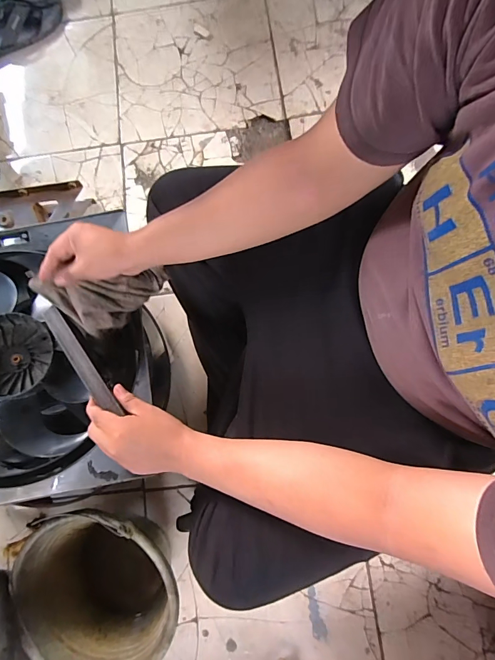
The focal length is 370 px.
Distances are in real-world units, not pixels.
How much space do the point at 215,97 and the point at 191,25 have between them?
0.20 metres

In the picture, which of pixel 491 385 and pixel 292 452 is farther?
pixel 292 452

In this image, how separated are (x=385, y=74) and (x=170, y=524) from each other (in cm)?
72.6

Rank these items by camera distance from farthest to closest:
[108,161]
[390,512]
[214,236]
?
[108,161], [214,236], [390,512]

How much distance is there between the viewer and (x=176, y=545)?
665mm

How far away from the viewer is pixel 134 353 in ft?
2.29

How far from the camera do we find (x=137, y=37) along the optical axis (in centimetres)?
98.4

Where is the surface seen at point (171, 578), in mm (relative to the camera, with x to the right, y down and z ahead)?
(-113, 365, 509)

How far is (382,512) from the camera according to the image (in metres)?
0.36

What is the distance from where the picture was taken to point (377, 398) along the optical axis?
18.84 inches

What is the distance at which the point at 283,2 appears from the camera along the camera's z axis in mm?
973

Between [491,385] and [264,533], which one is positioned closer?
[491,385]

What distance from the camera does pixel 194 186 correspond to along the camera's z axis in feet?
2.04

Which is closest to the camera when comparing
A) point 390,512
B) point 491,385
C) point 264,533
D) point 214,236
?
point 491,385

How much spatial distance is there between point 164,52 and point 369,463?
1064 mm

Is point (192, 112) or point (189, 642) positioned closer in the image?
point (189, 642)

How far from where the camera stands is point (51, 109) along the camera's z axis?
93.1 centimetres

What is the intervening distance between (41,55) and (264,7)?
0.57 m

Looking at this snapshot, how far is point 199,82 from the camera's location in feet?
3.13

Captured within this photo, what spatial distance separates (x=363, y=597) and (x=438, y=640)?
0.439ft

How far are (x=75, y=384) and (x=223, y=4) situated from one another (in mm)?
1012

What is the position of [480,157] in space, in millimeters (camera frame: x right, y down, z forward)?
(146, -107, 260)

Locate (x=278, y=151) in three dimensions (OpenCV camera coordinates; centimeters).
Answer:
(3.1, -19.8, 44.4)
